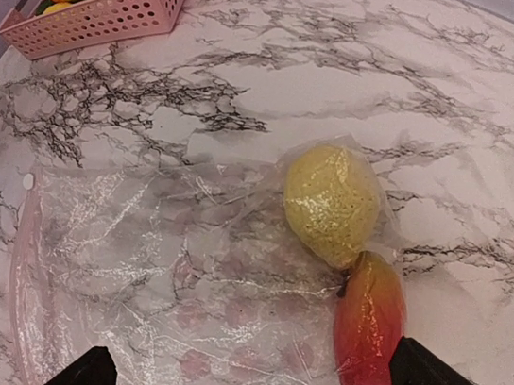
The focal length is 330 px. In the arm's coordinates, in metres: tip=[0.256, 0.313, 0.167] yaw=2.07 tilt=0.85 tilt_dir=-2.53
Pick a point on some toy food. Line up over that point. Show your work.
Toy food: at (370, 310)
Where the gripper would land: (277, 341)
Error right in the picture ≈ 0.064 m
Error up in the picture ≈ 0.019 m
Picture right, in the arm's axes = (cos(yaw), sin(yaw)) = (cos(2.07), sin(2.07)) = (-0.479, 0.878)
Picture up, in the arm's axes = (-sin(yaw), cos(yaw)) = (-0.878, -0.479)
Move = error right × picture right + error up × picture up = 0.064 × (-0.479, 0.878) + 0.019 × (-0.878, -0.479) = (-0.047, 0.047) m
Target = tip + move = (0.256, 0.313) + (-0.047, 0.047) = (0.209, 0.360) m
Distance to move = √((-0.047)² + 0.047²) = 0.066 m
Lined up before moving (within 0.02 m)? 0.066 ≥ 0.02, so no
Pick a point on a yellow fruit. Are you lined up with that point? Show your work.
Yellow fruit: at (331, 188)
Where the gripper would land: (277, 341)
Error right in the picture ≈ 0.041 m
Error up in the picture ≈ 0.096 m
Picture right, in the arm's axes = (cos(yaw), sin(yaw)) = (cos(2.07), sin(2.07)) = (-0.479, 0.878)
Picture up, in the arm's axes = (-sin(yaw), cos(yaw)) = (-0.878, -0.479)
Move = error right × picture right + error up × picture up = 0.041 × (-0.479, 0.878) + 0.096 × (-0.878, -0.479) = (-0.104, -0.010) m
Target = tip + move = (0.256, 0.313) + (-0.104, -0.010) = (0.152, 0.303) m
Distance to move = √((-0.104)² + (-0.010)²) = 0.104 m
Lined up (within 0.02 m)? 0.104 ≥ 0.02, so no
